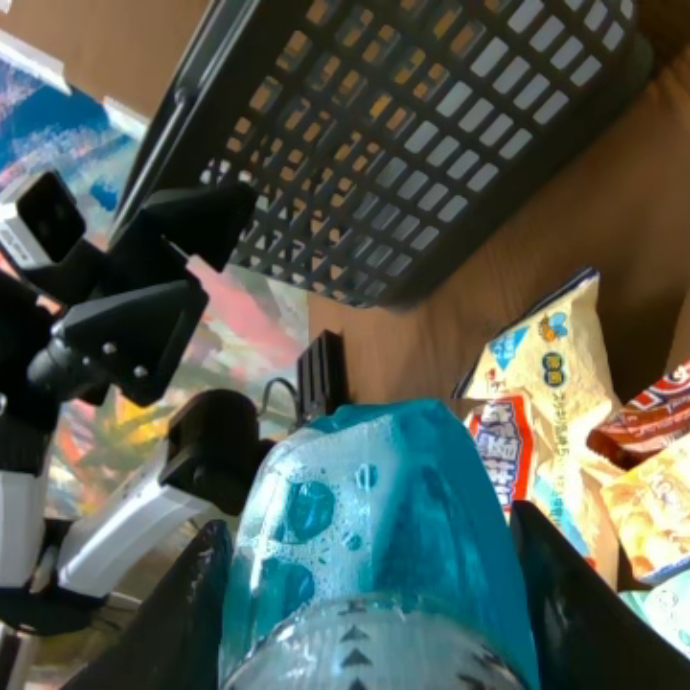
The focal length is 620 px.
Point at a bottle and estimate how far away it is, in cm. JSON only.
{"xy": [372, 602], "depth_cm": 6.8}
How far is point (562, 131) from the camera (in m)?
0.471
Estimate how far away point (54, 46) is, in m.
0.823
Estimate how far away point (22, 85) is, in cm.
88.2
